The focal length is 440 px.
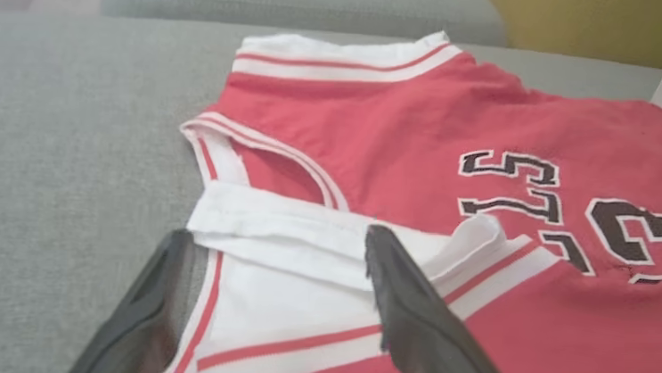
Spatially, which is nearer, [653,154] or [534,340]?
[534,340]

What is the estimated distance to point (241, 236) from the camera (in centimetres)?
18.5

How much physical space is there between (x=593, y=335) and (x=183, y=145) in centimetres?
21.3

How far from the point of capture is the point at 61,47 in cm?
28.4

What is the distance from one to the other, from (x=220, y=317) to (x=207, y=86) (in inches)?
6.63

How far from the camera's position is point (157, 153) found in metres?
0.222

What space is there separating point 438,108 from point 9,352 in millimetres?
255

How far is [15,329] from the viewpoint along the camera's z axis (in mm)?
142

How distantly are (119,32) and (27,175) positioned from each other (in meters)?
0.170

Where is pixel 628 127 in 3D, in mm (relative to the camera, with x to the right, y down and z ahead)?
(221, -44, 349)

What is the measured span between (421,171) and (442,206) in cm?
2.6

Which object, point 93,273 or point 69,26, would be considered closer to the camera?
point 93,273

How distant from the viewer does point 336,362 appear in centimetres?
15.2

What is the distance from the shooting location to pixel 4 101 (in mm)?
226

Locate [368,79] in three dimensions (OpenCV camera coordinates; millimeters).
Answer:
(24, -69, 292)

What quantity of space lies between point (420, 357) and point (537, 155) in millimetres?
241

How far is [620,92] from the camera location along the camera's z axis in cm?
42.1

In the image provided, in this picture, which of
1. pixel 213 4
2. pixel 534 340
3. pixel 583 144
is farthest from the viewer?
pixel 213 4

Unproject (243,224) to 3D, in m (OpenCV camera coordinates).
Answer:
(-0.038, 0.017, 0.188)

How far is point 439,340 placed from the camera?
7.4cm

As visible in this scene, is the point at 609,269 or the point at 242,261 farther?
the point at 609,269

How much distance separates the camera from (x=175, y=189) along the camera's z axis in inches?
8.11

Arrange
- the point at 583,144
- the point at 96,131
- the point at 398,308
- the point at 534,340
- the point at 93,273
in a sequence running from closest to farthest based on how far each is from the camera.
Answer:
1. the point at 398,308
2. the point at 93,273
3. the point at 534,340
4. the point at 96,131
5. the point at 583,144
